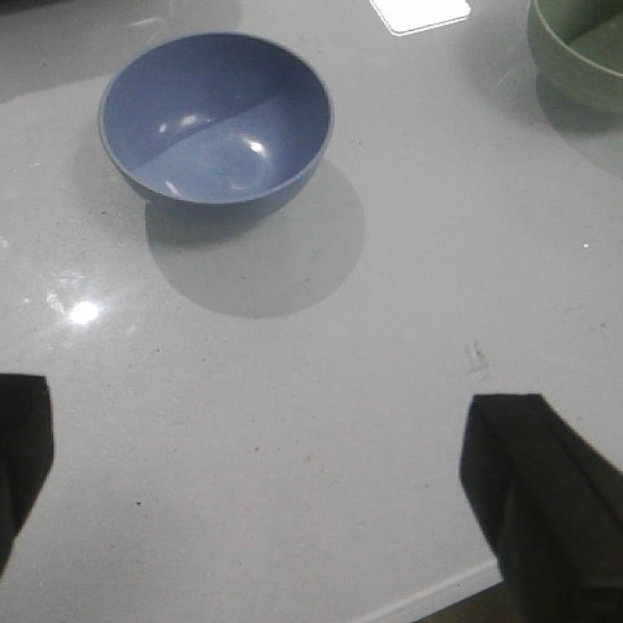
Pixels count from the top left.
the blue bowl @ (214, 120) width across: 132 mm
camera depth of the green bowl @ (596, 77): 396 mm
